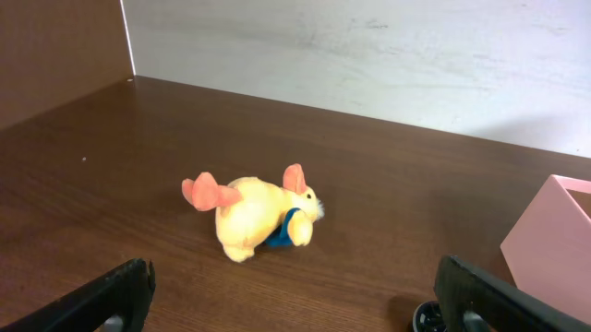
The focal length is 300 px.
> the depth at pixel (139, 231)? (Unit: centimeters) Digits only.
31
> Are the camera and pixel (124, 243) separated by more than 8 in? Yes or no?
yes
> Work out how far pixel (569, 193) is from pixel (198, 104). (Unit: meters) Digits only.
0.57
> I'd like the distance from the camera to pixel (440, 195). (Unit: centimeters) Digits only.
41
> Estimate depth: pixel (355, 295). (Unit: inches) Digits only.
11
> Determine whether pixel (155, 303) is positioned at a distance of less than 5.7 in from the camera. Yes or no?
no
